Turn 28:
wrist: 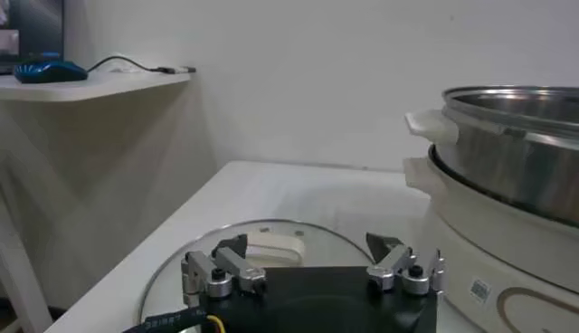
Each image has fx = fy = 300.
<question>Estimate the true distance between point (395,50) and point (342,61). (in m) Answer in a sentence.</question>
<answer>The estimated distance from point (342,61) to point (395,50) is 0.107 m.</answer>
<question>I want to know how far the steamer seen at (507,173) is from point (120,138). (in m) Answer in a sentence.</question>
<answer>The Euclidean distance from the steamer seen at (507,173) to point (120,138) measures 0.843 m.</answer>
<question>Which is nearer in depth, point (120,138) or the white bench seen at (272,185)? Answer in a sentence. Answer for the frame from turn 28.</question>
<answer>Between point (120,138) and the white bench seen at (272,185), the one that comes first in depth is the white bench seen at (272,185).</answer>
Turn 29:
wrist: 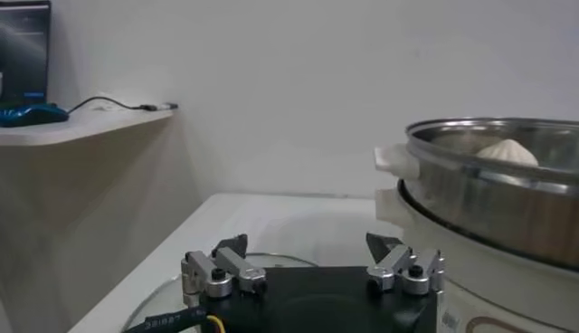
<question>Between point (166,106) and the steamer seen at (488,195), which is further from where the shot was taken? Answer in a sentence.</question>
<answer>For the steamer seen at (488,195) versus point (166,106), the deeper object is point (166,106).</answer>
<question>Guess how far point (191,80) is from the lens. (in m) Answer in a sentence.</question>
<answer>The depth at point (191,80) is 0.685 m.</answer>
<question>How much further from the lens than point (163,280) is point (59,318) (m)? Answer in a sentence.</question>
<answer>The front-to-back separation from point (163,280) back to point (59,318) is 0.554 m.</answer>
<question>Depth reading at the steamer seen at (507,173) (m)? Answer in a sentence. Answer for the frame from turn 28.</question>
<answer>Relative to the camera, the steamer seen at (507,173) sits at a depth of 0.242 m.</answer>
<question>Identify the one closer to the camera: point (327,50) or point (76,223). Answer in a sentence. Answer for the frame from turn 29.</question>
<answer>Out of point (327,50) and point (76,223), closest to the camera is point (327,50).</answer>
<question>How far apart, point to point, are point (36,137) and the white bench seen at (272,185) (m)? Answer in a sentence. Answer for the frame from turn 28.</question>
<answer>A string stretched from point (36,137) to the white bench seen at (272,185) would measure 0.735 m.</answer>
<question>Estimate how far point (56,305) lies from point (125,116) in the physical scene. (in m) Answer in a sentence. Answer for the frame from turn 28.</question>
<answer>The vector from point (125,116) to point (56,305) has a length of 0.877 m.</answer>
